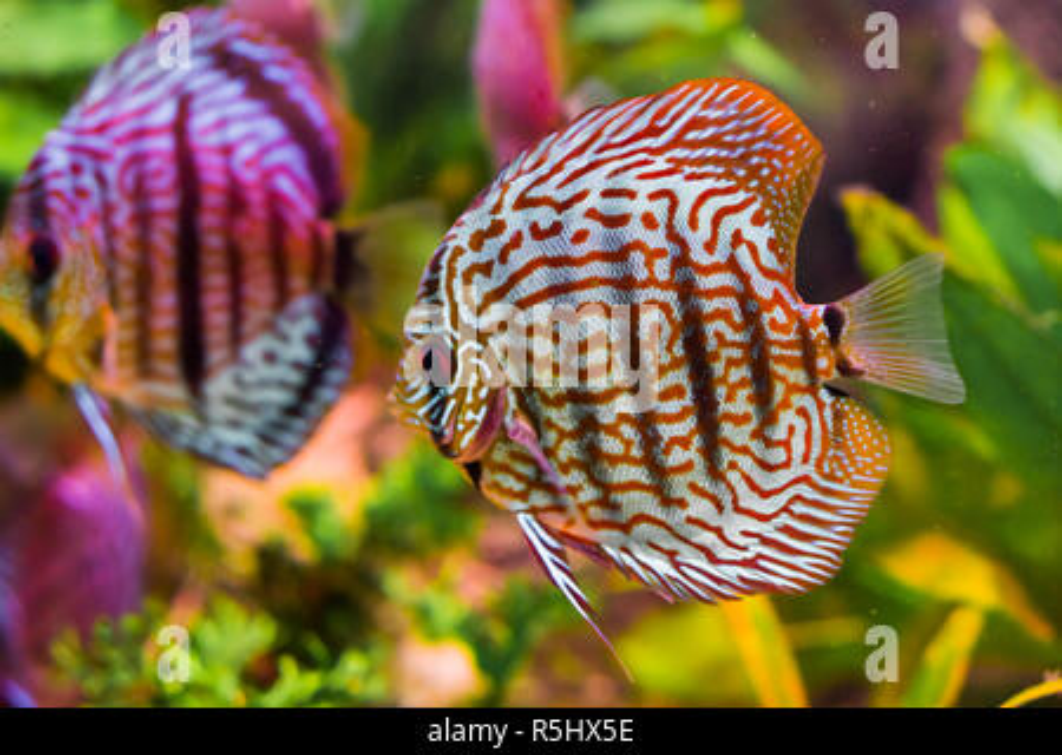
(1) How far from the yellow leaf at (964, 579) is point (702, 119) (mm)? Don't use digits.
Solution: one hundred eighty-two millimetres
(2) Which is further into the scene, point (702, 119) or point (189, 220)?
Solution: point (189, 220)
(3) Between point (204, 76) and point (251, 197), how far is it (mm)? Don't use digits.
Solution: thirty-three millimetres
(4) In this photo, does the yellow leaf at (964, 579) lie less than 200 millimetres from the point the shot was taken from? True or false?
Solution: false
(5) Please report the distance between the lens and point (251, 197). I need it in mm. Don't use digits.
Solution: three hundred thirty millimetres
(6) i need the depth for point (204, 76)
I need it in mm. Don't use digits.
Solution: three hundred thirty-three millimetres
